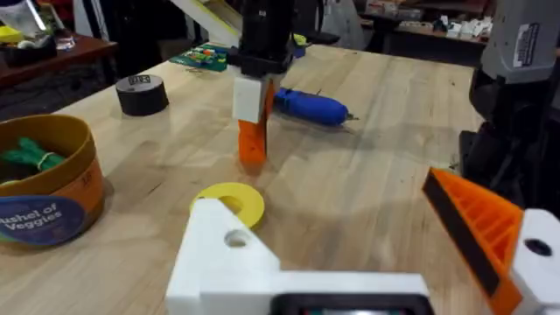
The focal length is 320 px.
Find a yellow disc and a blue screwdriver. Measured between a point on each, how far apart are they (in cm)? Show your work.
Yellow disc: at (238, 195), depth ≈ 39.6 cm
Blue screwdriver: at (311, 108), depth ≈ 55.9 cm
Difference across the image ≈ 17.4 cm
Depth difference = 55.9 - 39.6 = 16.3 cm
Distance = √(difference across the image² + depth difference²) = √(17.4² + 16.3²) = 23.8 cm
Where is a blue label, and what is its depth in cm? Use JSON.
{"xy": [41, 219], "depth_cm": 31.4}
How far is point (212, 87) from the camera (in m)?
0.704
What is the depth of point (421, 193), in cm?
42.9
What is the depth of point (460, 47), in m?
1.658
